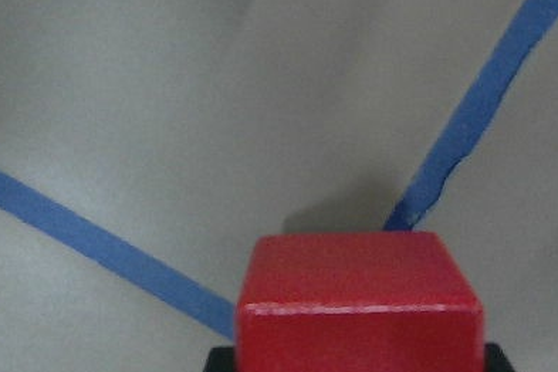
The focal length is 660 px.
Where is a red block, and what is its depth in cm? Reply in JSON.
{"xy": [362, 324], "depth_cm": 13.0}
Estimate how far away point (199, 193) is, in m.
0.19
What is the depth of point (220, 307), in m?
0.19
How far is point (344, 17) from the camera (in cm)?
17.7
